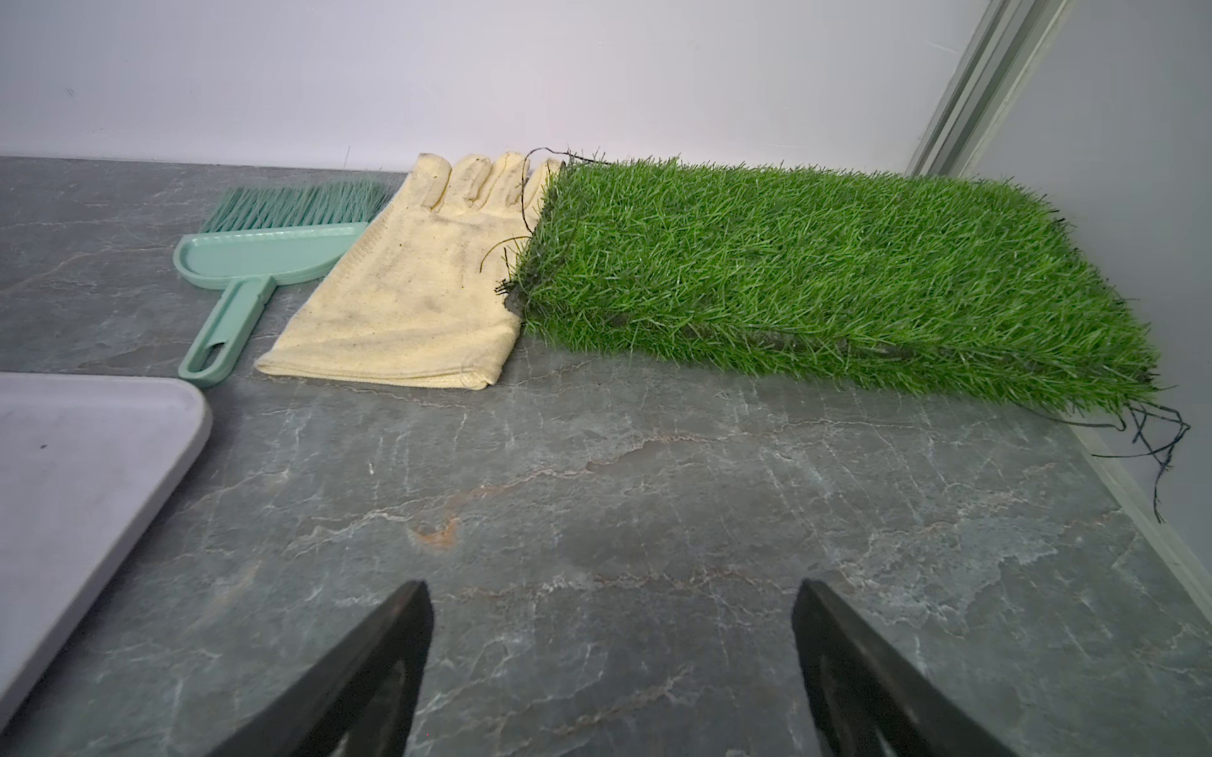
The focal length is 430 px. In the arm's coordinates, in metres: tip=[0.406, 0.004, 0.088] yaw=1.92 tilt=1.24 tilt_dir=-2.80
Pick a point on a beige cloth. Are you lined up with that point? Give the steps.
Beige cloth: pixel (406, 319)
Spot straight below the gripper: (608, 685)
Gap right in the image ≈ -0.125 m
Gap up in the image ≈ 0.172 m
Image right, in the arm's axes = (cos(yaw), sin(yaw)) = (cos(1.92), sin(1.92)) = (-0.342, 0.940)
Image up, in the arm's axes = (-sin(yaw), cos(yaw)) = (-0.940, -0.342)
Move = gap right · image right + gap up · image up = -0.125 · (-0.342, 0.940) + 0.172 · (-0.940, -0.342) = (-0.119, -0.176) m
New position = tip + move = (0.406, 0.004) + (-0.119, -0.176) = (0.287, -0.172) m
Distance to move = √((-0.119)² + (-0.176)²) = 0.212 m
Lined up (within 0.02 m)? 0.212 ≥ 0.02, so no
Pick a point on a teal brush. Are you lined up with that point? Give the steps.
Teal brush: pixel (275, 238)
Spot straight below the gripper: (608, 685)
Gap right in the image ≈ -0.256 m
Gap up in the image ≈ 0.262 m
Image right, in the arm's axes = (cos(yaw), sin(yaw)) = (cos(1.92), sin(1.92)) = (-0.342, 0.940)
Image up, in the arm's axes = (-sin(yaw), cos(yaw)) = (-0.940, -0.342)
Move = gap right · image right + gap up · image up = -0.256 · (-0.342, 0.940) + 0.262 · (-0.940, -0.342) = (-0.159, -0.330) m
New position = tip + move = (0.406, 0.004) + (-0.159, -0.330) = (0.247, -0.326) m
Distance to move = √((-0.159)² + (-0.330)²) = 0.366 m
Lined up (within 0.02 m)? 0.366 ≥ 0.02, so no
